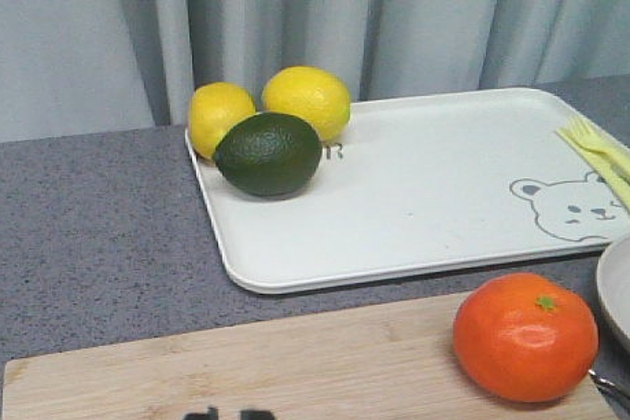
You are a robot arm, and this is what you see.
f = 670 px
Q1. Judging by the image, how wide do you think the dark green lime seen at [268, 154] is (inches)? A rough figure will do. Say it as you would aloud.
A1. three inches

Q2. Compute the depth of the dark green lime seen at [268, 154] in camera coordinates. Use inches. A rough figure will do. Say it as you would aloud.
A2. twenty inches

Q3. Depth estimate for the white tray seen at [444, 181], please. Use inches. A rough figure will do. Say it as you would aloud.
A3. twenty-two inches

